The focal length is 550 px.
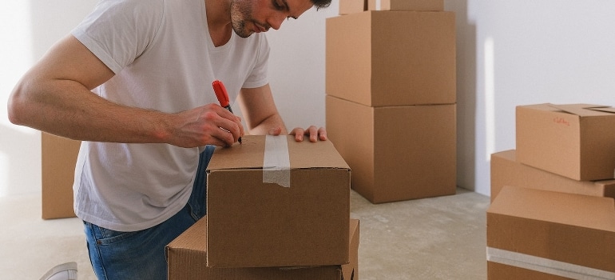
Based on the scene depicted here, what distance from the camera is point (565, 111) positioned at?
6.44 ft

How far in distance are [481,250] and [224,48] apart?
1.47 m

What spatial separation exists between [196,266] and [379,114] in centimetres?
211

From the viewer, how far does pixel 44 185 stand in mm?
2848

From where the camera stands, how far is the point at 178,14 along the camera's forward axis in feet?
3.87

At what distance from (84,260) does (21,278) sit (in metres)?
0.24

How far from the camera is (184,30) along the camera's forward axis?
120 centimetres

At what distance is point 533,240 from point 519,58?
158 centimetres

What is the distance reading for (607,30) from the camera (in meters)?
2.28

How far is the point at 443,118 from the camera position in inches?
122

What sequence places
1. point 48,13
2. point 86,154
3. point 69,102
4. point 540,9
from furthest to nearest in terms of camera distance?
1. point 48,13
2. point 540,9
3. point 86,154
4. point 69,102

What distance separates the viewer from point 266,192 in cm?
84

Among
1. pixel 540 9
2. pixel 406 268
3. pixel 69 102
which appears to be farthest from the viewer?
pixel 540 9

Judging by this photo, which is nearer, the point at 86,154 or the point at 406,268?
the point at 86,154

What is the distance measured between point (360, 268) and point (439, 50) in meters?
1.44

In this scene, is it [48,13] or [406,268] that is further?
[48,13]

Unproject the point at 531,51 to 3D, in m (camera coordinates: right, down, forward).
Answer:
(1.11, -0.44, 2.73)

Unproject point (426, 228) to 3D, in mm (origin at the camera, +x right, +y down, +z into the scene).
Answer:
(548, 408, 2555)

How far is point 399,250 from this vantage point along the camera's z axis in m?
2.28

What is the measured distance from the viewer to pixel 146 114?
3.22 ft

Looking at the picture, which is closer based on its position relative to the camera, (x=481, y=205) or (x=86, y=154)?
(x=86, y=154)

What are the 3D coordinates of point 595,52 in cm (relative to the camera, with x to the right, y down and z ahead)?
(122, -37, 235)

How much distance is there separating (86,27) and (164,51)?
18cm
